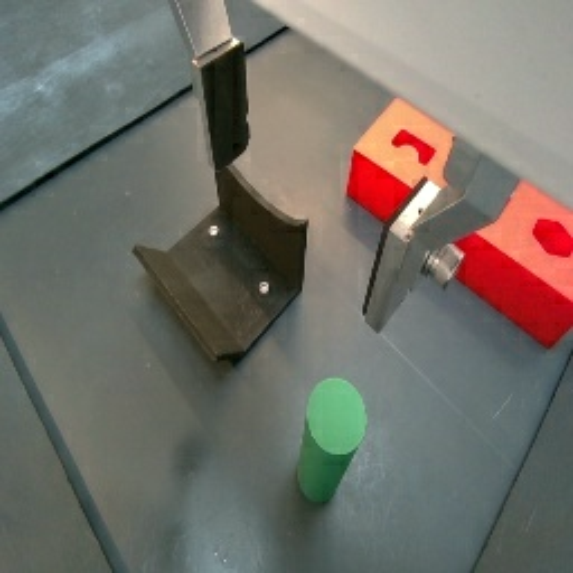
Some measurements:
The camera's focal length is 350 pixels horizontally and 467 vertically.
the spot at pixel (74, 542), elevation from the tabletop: 1.8 cm
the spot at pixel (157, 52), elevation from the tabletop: 3.7 cm
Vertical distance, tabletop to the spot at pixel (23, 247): 0.0 cm
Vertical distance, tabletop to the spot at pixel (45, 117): 3.4 cm
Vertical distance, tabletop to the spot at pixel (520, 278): 3.8 cm
